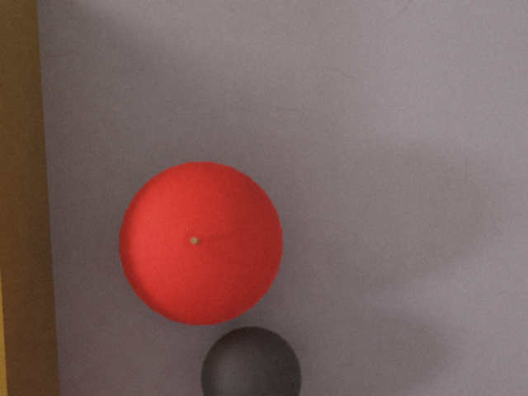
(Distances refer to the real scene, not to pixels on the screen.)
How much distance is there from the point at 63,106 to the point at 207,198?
0.338 feet

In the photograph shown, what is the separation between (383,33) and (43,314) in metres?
0.198

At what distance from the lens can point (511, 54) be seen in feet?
1.241

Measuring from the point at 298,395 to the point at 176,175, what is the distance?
105 mm

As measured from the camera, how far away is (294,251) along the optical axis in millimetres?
370

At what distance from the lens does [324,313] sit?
36.8 cm

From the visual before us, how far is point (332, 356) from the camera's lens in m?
0.367

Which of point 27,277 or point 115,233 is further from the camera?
point 115,233

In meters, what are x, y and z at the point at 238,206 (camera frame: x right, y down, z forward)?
(-0.010, 0.003, 0.315)

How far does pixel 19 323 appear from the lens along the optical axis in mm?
312

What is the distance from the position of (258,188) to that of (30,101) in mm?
109

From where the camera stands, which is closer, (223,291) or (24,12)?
(223,291)

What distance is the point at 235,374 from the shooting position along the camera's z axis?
325 millimetres

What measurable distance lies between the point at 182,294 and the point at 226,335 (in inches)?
1.55

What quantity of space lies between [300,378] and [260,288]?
4.6cm

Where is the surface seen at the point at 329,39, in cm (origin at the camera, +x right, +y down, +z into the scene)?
(3.0, -7.4, 37.8)

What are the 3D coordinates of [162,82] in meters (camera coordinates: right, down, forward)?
(-0.047, -0.053, 0.376)

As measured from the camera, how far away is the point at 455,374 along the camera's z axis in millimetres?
367

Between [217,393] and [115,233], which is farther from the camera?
[115,233]

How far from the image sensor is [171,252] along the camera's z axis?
309 millimetres

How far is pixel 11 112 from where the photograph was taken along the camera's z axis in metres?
0.325
